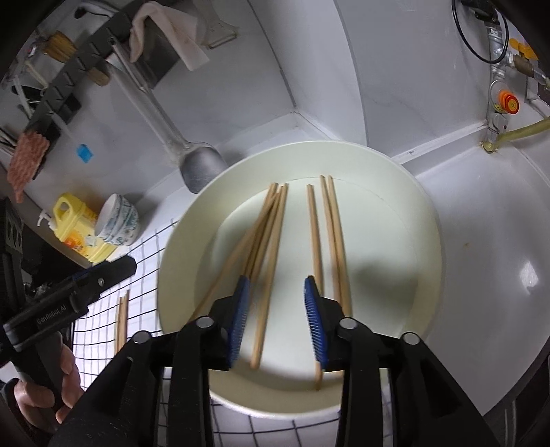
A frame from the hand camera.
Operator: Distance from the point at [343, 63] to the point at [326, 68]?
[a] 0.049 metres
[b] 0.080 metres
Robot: a
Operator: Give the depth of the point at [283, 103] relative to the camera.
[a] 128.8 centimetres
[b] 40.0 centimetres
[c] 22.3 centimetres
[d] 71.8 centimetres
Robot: b
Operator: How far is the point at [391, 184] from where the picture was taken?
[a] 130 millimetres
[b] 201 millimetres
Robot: b
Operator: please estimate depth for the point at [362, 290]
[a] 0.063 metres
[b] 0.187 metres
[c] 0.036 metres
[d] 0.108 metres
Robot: b
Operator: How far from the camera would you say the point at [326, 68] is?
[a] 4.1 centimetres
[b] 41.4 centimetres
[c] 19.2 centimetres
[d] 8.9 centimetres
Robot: c
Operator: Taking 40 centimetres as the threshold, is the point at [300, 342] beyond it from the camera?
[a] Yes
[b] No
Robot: b
